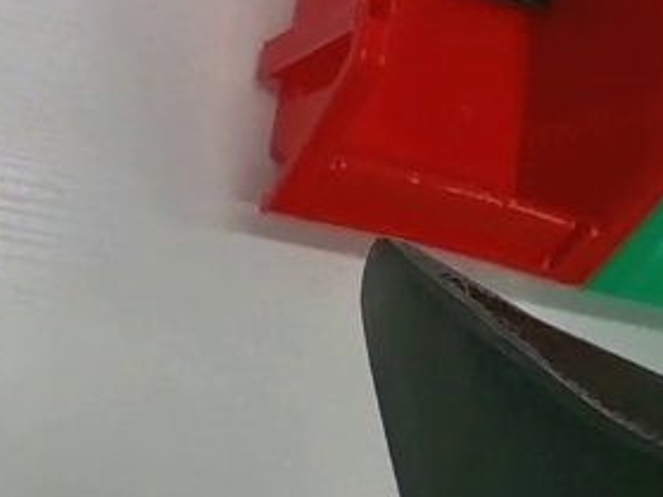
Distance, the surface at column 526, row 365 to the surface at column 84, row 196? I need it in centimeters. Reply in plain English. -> roughly 25.1 centimeters
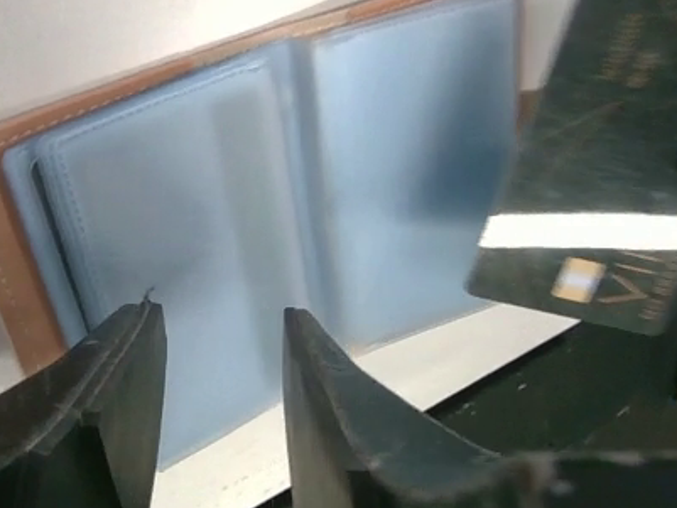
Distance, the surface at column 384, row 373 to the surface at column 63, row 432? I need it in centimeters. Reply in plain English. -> roughly 17.8 centimeters
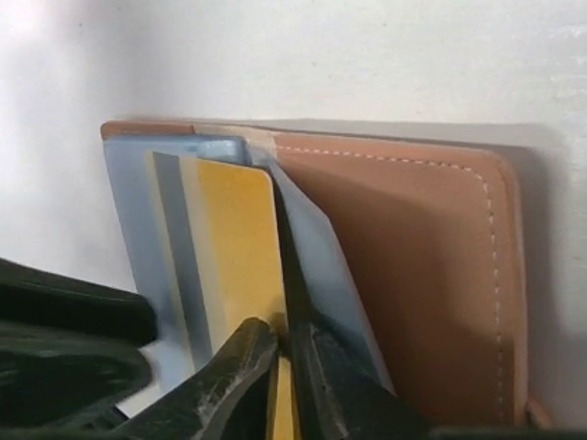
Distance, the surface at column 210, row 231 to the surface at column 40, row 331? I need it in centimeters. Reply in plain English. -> roughly 5.8 centimeters
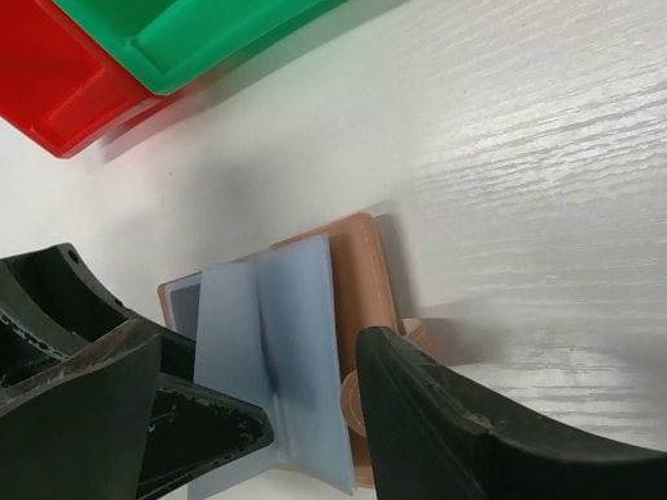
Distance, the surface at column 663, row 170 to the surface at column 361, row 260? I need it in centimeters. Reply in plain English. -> roughly 9.6 centimeters
